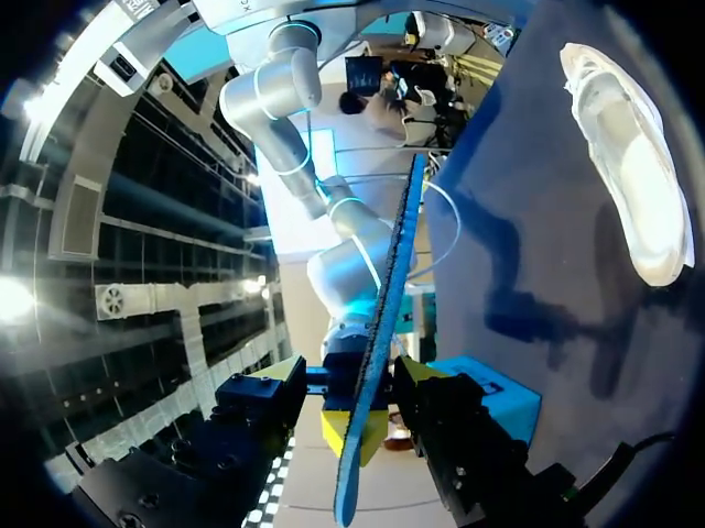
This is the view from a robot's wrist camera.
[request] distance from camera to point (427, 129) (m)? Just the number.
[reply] 1.647
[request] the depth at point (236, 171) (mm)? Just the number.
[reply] 5220
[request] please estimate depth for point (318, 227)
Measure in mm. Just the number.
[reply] 1983
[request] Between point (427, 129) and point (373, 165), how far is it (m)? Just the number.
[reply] 0.608
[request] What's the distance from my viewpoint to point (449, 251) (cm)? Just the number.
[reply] 76.0
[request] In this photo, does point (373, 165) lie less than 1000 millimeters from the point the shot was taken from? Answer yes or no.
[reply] no
